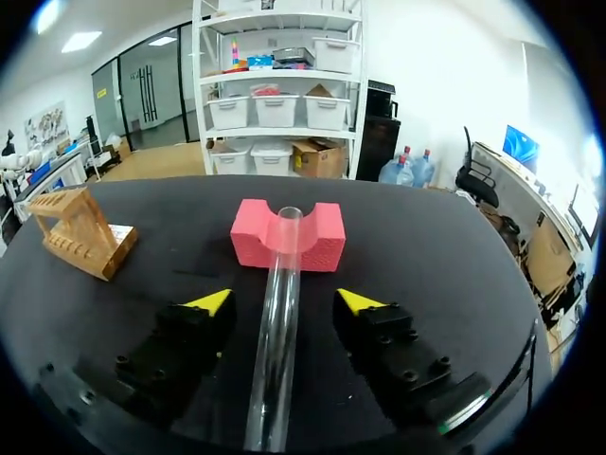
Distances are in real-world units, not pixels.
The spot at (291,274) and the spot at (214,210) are 14.4 cm apart.
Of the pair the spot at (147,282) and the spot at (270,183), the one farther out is the spot at (270,183).
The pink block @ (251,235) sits 13.8 cm from the camera.
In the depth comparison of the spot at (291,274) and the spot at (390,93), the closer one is the spot at (291,274).
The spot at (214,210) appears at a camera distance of 22.0 cm.
